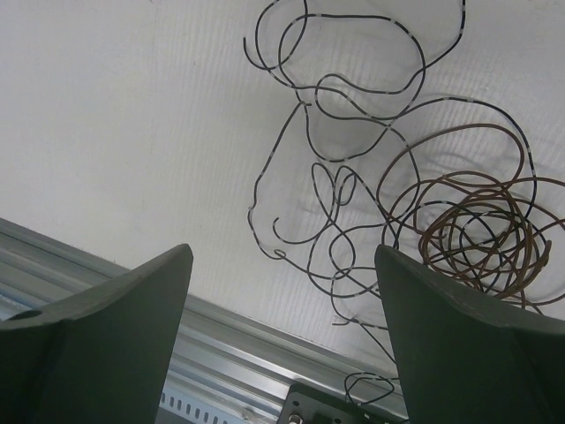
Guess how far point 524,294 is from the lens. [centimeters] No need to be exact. 23 cm or so.
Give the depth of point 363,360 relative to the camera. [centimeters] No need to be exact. Roughly 29 cm from the viewpoint.
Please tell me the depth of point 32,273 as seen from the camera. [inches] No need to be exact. Close to 14 in.
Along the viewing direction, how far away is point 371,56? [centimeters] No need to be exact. Depth: 20 cm.
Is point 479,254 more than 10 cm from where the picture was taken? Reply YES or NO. YES
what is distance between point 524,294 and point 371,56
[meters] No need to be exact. It comes to 0.19 m.
